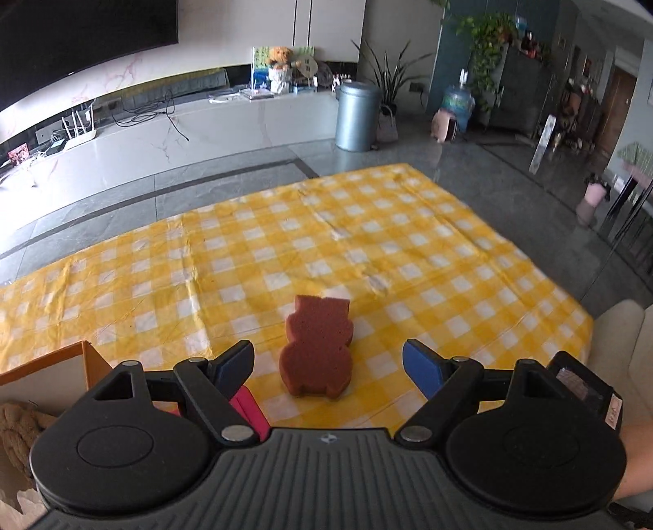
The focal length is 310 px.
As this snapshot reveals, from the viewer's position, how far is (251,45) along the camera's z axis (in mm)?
1325

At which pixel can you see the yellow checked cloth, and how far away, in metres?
[367, 244], 0.462 metres

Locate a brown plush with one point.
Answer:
(16, 424)

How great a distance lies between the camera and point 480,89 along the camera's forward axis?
6.851 feet

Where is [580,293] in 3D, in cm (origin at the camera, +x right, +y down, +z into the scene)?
(113.5, 9.6, 101.1)

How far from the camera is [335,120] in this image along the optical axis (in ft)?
5.550

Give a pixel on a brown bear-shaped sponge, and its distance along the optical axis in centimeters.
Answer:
(316,347), 30.0 centimeters

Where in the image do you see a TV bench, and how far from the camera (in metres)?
[184,118], 1.247 metres

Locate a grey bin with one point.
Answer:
[356, 115]

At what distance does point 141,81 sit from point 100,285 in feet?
4.817

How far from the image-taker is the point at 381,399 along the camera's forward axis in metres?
0.293

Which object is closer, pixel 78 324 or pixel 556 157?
pixel 78 324

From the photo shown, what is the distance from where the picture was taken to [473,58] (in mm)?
1940

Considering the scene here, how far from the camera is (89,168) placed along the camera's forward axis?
1.113 m

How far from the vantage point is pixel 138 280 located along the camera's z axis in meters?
0.370

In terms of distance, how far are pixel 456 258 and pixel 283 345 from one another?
0.305 m

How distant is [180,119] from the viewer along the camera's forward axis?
4.064 feet

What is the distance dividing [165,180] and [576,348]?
163.3cm

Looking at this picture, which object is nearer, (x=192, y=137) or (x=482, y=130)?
(x=192, y=137)

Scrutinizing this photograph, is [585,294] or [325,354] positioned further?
[585,294]

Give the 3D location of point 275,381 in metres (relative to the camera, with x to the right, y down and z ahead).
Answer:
(-0.054, 0.114, 0.299)

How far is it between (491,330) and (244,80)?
5.941 ft
